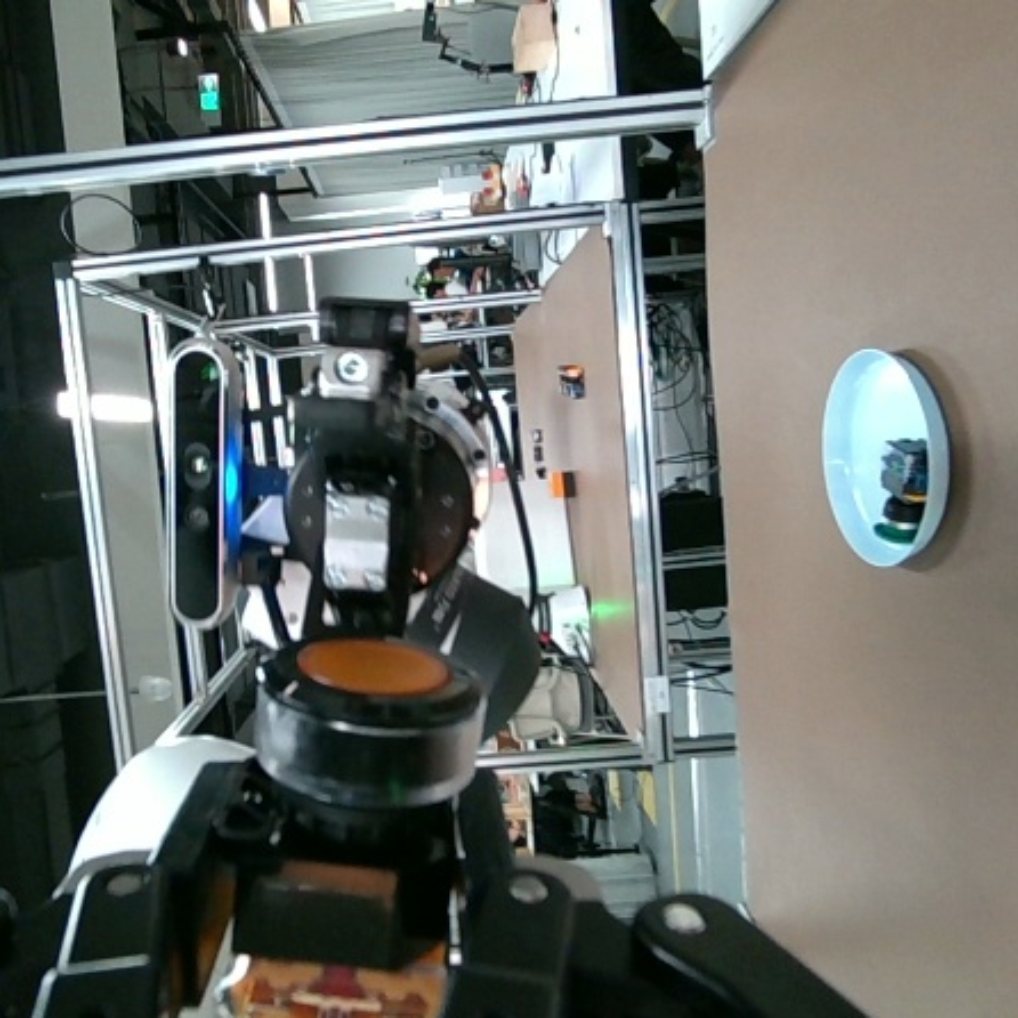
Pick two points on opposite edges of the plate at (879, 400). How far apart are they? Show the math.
True size ≈ 17.9 cm
Edge pixels: (885, 352), (885, 564)
Size in the image = 564 − 352 = 212 px
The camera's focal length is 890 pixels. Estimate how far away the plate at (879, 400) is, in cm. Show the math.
Depth = focal length × true size ÷ size in the image = 890 × 17.9 ÷ 212 = 75.1 cm
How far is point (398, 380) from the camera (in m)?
0.372
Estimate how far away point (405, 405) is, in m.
0.375
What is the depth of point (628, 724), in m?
2.158
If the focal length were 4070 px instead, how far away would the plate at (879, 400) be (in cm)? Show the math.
Depth = focal length × true size ÷ size in the image = 4070 × 17.9 ÷ 212 = 343.6 cm
